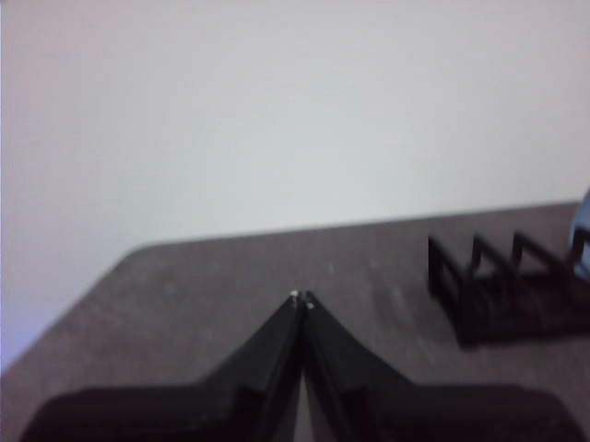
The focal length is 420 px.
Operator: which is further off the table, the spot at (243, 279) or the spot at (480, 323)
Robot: It's the spot at (480, 323).
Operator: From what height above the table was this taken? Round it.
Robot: The camera is at 27 cm.
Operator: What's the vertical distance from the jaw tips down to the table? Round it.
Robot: I'd estimate 20 cm.
